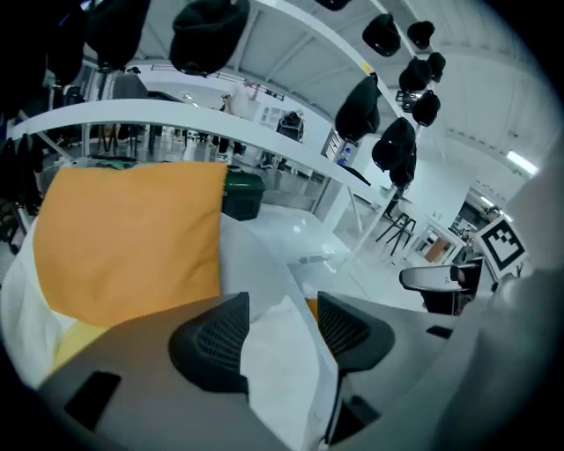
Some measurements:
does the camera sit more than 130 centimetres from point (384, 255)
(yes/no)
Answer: yes
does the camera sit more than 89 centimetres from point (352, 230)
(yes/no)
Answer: yes
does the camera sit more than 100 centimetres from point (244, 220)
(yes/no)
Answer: no
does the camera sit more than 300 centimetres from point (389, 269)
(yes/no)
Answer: no
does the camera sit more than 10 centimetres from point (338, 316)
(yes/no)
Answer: no
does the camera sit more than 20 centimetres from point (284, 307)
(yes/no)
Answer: yes
